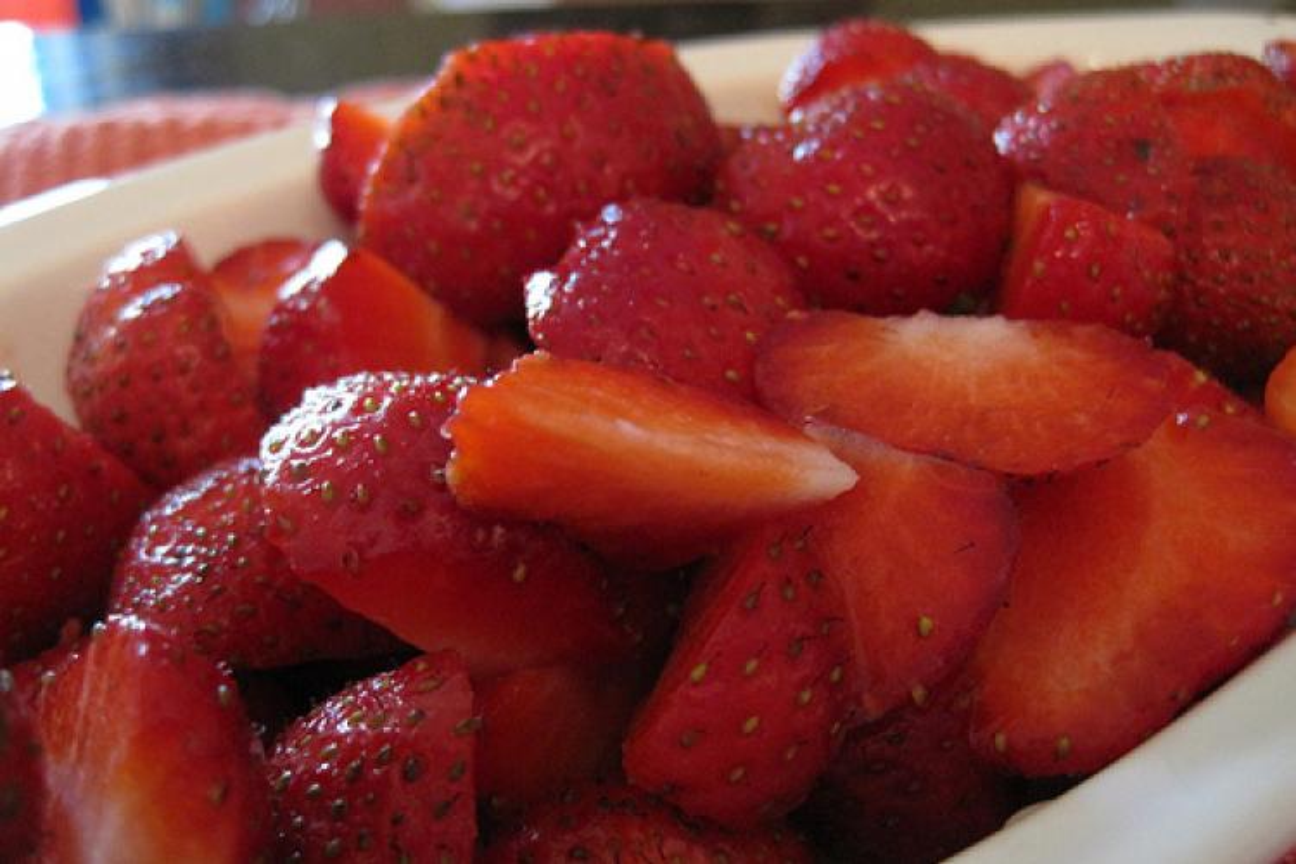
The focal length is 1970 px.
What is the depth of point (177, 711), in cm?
13.3
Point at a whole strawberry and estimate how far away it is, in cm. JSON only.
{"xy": [529, 158], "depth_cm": 18.7}
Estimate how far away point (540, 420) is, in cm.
14.2
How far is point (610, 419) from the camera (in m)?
0.144
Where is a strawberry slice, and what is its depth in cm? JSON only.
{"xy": [968, 386], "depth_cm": 15.7}
